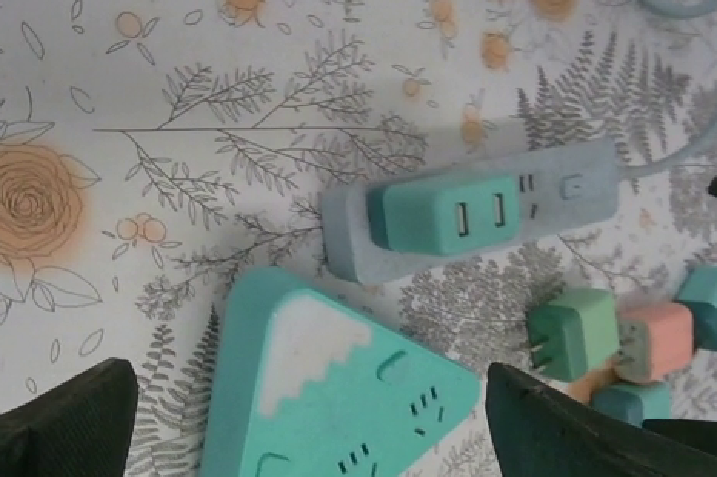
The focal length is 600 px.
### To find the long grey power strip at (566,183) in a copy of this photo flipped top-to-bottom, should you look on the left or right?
Right

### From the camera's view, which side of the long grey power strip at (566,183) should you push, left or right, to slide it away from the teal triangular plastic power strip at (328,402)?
Left

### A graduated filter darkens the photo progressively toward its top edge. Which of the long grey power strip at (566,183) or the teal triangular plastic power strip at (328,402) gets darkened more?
The long grey power strip

